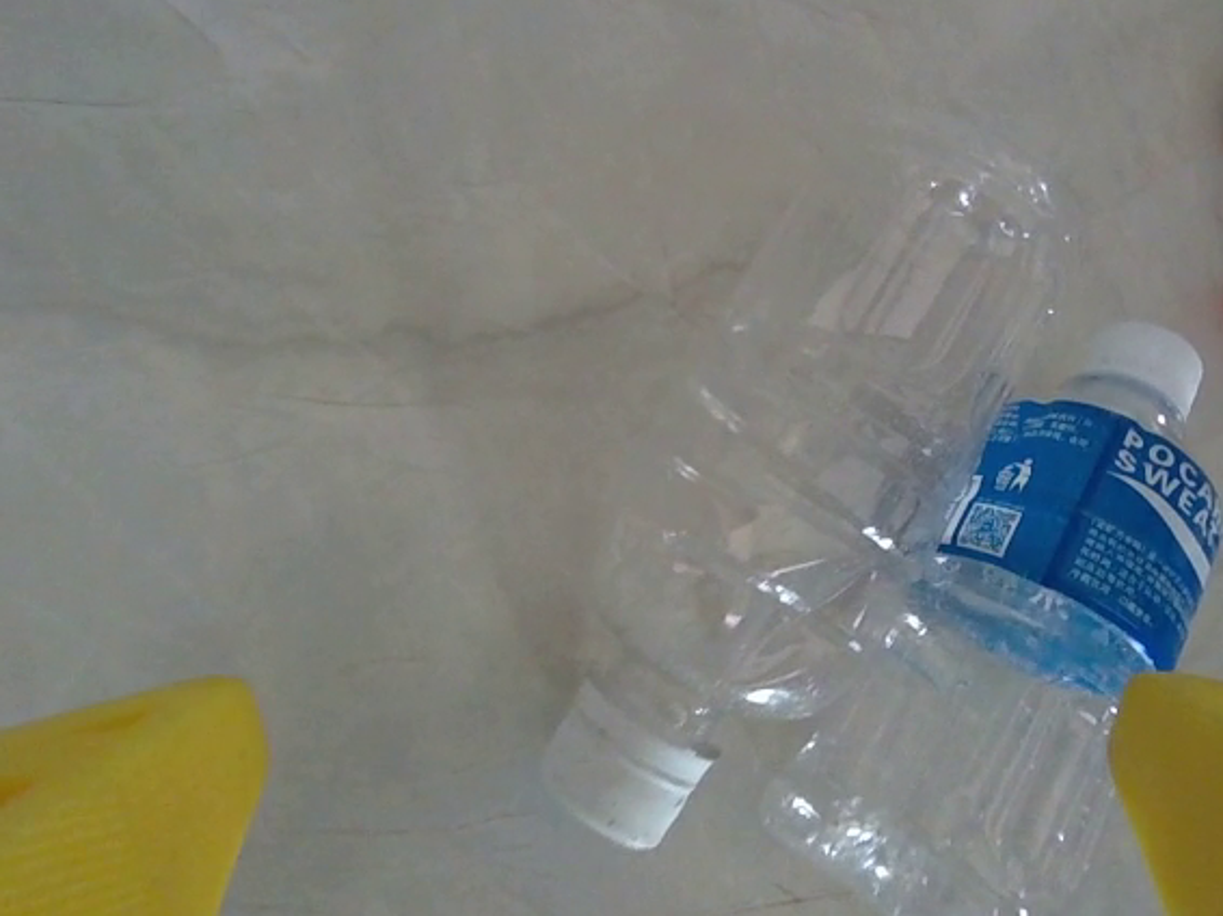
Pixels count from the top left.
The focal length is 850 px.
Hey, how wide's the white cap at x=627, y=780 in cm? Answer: 2.9 centimeters
